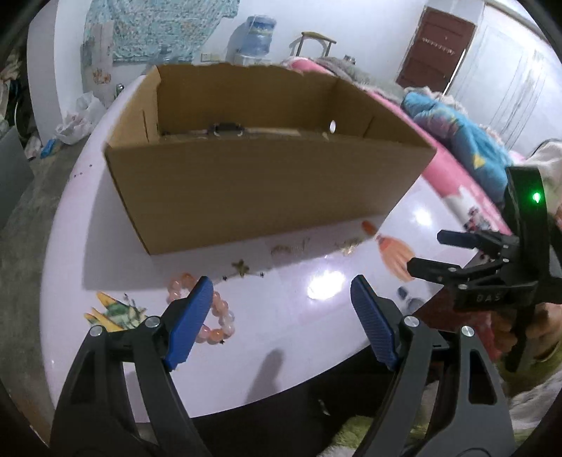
Estimate the distance from the camera to the brown box @ (x=260, y=176). Answer in metres. No need to be exact. Digits only.
Answer: 0.13
Is it the case that the spot at pixel (x=424, y=101) lies farther from the camera than the spot at pixel (x=150, y=377)?
Answer: Yes.
How far back from the lens is the spot at pixel (x=155, y=217) in metres? No need to be exact. Digits only.
Answer: 0.13
Give the depth of the spot at pixel (x=151, y=91) relative to the camera. Answer in metres. No need to be exact. Digits only.
Answer: 0.18
Is the spot at pixel (x=327, y=333) less than 0.29 meters away from where the picture was taken?
Answer: Yes.
Is the spot at pixel (x=364, y=172) nearer the camera than the spot at pixel (x=429, y=240) is?
Answer: Yes.
